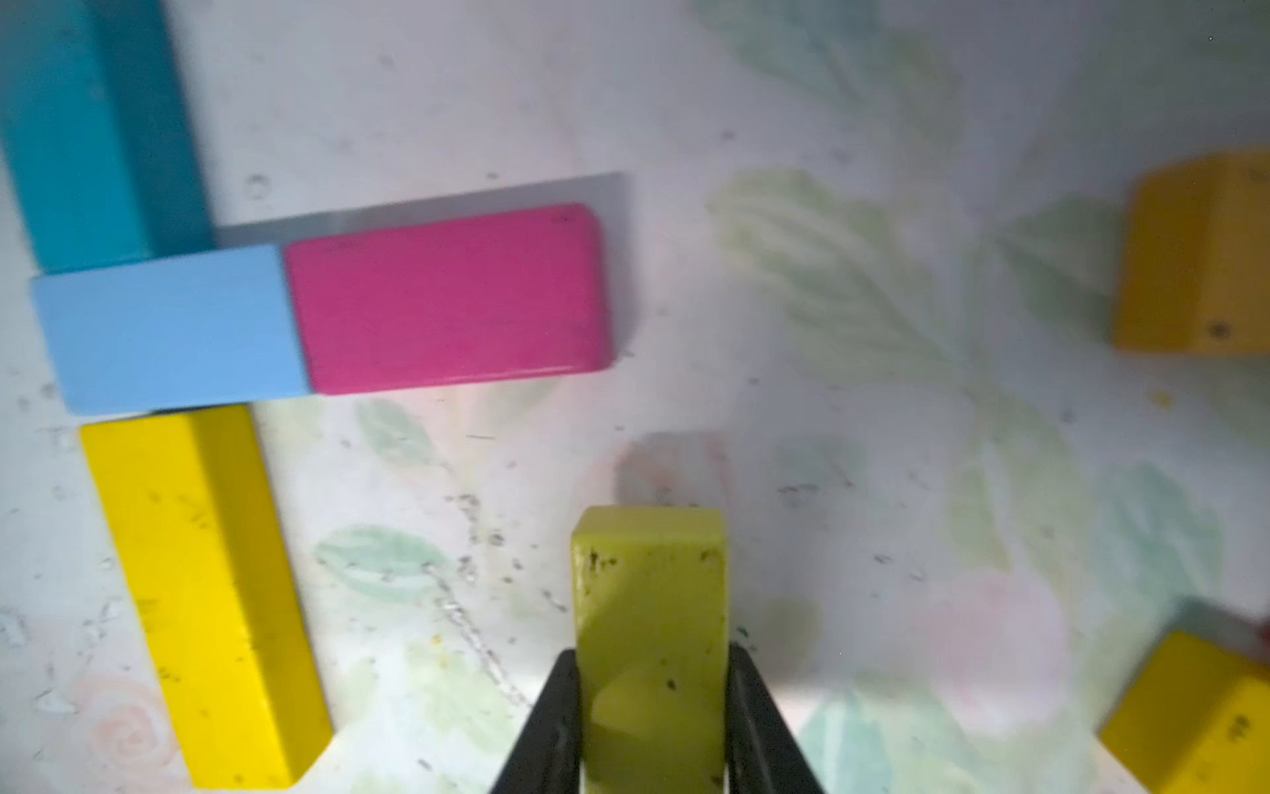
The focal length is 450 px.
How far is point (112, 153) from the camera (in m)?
0.085
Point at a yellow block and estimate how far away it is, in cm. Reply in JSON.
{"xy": [178, 467], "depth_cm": 9.7}
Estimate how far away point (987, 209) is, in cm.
8.4
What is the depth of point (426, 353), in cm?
8.6
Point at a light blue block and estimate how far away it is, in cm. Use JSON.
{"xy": [174, 332], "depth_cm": 9.0}
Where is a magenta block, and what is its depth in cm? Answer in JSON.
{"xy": [473, 299], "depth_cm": 8.3}
